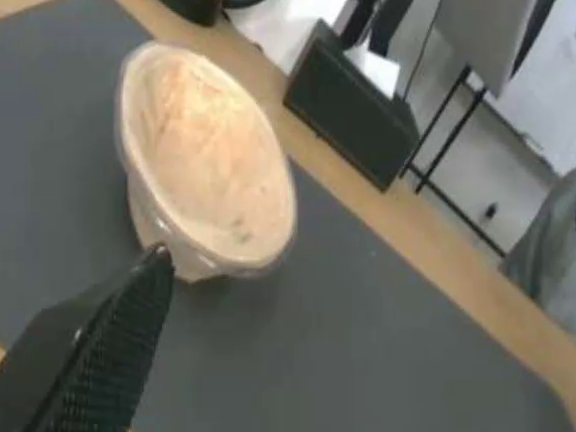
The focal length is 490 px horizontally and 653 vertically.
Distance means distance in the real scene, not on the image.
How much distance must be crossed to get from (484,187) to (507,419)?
264.1cm

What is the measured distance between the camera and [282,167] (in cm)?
43.0

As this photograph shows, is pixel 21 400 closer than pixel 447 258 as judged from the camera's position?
Yes

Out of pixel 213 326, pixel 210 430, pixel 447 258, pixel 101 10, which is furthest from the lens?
pixel 447 258

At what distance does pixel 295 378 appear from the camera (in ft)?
1.237

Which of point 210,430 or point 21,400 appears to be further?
point 210,430

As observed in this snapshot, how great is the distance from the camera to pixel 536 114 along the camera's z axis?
8.474 feet

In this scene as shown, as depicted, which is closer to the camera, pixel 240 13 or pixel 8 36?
pixel 8 36

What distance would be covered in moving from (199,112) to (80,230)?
149 millimetres

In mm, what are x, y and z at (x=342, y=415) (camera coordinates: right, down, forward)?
(43, 116, 382)

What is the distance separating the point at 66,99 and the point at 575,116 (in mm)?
2761

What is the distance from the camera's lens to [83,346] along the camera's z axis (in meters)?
0.088

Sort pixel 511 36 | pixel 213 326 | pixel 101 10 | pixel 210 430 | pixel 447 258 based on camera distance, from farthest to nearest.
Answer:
1. pixel 511 36
2. pixel 447 258
3. pixel 101 10
4. pixel 213 326
5. pixel 210 430

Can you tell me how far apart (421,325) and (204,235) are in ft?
1.111

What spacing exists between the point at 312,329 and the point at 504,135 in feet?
9.099

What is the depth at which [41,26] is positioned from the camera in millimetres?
463

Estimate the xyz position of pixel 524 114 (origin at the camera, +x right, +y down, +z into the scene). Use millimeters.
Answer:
(1299, -418, 2598)

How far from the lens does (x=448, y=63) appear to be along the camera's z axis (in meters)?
2.735

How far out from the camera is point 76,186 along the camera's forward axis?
362 millimetres

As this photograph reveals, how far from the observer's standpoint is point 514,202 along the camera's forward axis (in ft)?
9.752

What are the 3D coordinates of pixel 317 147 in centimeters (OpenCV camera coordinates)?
(4.5, -7.5, 72.3)

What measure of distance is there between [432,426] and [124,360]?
1.316 ft

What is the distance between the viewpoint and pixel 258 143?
450 millimetres
